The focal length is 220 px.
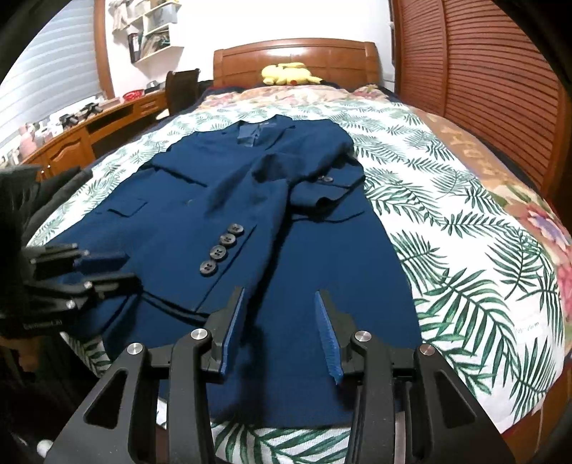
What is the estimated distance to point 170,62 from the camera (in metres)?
1.55

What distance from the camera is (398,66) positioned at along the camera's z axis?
1113 millimetres

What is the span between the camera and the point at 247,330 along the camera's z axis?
0.13 metres

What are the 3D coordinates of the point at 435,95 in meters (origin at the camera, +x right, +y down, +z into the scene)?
(0.758, -0.692, 0.755)

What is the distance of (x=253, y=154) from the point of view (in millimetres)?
414

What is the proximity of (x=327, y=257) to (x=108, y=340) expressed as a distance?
0.20 m

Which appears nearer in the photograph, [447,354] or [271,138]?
[447,354]

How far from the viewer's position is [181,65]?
5.210 ft

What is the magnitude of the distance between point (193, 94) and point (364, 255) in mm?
1855

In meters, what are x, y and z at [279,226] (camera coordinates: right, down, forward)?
(-0.006, -0.005, 0.200)

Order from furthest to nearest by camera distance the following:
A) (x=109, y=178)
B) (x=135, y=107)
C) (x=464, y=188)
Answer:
(x=135, y=107)
(x=109, y=178)
(x=464, y=188)

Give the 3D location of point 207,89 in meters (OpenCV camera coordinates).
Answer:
(-0.670, -1.246, 1.531)

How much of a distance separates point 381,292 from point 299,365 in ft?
0.23

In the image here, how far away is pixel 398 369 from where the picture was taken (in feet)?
0.20

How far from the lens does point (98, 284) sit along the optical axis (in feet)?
0.39

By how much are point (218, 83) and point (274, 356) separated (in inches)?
85.57

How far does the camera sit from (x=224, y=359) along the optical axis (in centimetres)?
6.6

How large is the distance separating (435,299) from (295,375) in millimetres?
119

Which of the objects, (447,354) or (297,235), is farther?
(297,235)

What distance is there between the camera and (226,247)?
0.18 meters

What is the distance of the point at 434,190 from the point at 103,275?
42.4cm

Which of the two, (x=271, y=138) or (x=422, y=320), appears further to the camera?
(x=271, y=138)

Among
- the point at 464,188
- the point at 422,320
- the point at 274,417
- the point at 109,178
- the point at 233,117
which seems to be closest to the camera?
the point at 274,417
